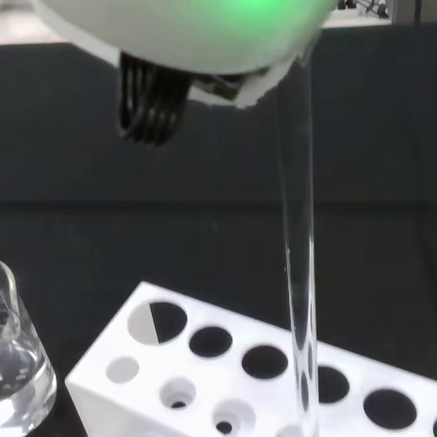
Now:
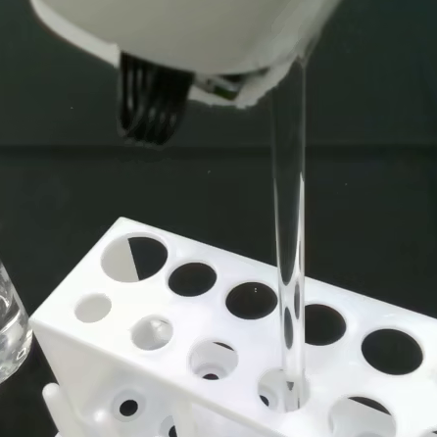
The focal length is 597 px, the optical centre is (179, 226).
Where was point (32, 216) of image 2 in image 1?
[50, 269]
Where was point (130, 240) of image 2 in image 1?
[151, 305]
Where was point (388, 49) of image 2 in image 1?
[376, 106]
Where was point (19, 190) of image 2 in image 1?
[36, 243]
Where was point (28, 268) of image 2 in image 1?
[49, 321]
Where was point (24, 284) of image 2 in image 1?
[48, 338]
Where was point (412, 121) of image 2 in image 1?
[400, 176]
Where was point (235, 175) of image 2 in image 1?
[238, 229]
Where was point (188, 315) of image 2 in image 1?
[209, 377]
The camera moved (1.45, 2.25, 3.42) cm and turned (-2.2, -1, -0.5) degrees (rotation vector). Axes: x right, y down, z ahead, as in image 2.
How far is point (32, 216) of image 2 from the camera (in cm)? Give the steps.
Match in image 1: (50, 269)
Lens distortion: small
Corrected for the turn = (50, 269) rotated by (2.2, 1, 0.5) degrees = (61, 245)
Shift in x = 61 - 32 = 29 px
Pixels from centre = 61 - 179 = -118 px
Depth = (focal length × move right - pixels from centre × move ahead) / shift = (597 × 1.45 - (-118) × 3.42) / 29 = (865.65 - (-403.56)) / 29 = 1269.21 / 29 = 43.8 cm
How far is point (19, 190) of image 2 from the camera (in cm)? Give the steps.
Match in image 1: (36, 243)
Lens distortion: small
Corrected for the turn = (36, 243) rotated by (2.2, 1, 0.5) degrees = (47, 219)
Shift in y = 219 - 190 = 29 px
Pixels from centre = 219 - 226 = -7 px
Depth = (focal length × move down - pixels from centre × move ahead) / shift = (597 × 2.25 - (-7) × 3.42) / 29 = (1343.25 - (-23.94)) / 29 = 1367.19 / 29 = 47.1 cm
